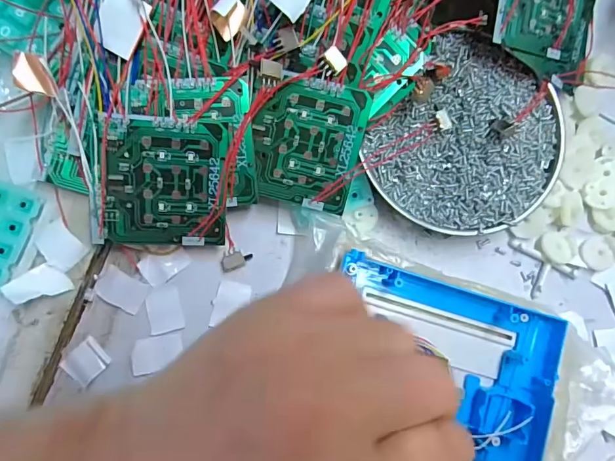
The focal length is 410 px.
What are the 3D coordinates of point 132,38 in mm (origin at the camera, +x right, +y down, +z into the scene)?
(-89, -97, 209)

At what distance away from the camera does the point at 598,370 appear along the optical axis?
259mm

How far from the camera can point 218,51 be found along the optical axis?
232 mm

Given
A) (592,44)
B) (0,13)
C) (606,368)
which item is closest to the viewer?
(0,13)

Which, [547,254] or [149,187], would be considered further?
[547,254]

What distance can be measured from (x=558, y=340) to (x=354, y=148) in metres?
0.158

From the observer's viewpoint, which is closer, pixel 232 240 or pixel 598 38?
pixel 232 240

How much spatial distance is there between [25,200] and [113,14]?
0.378ft

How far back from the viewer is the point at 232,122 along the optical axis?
0.233 m

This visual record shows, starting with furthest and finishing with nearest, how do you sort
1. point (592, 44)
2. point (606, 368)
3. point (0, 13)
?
point (592, 44)
point (606, 368)
point (0, 13)

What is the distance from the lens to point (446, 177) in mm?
263

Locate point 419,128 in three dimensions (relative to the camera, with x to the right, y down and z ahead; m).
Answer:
(0.072, -0.066, 0.267)

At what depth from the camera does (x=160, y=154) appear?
0.747ft

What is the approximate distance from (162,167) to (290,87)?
8.5 centimetres

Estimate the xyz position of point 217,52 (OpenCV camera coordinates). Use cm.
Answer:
(-5.1, -10.1, 23.2)

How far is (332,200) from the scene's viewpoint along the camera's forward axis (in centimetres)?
24.3

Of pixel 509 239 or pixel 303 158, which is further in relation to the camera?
pixel 509 239

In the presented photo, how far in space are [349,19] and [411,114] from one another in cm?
7.4

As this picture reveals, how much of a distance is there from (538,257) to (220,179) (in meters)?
0.216

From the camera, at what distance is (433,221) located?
0.259 meters

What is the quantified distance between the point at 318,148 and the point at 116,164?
0.112 metres

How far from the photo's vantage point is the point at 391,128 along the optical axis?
0.265 meters

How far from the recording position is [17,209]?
23.1 cm
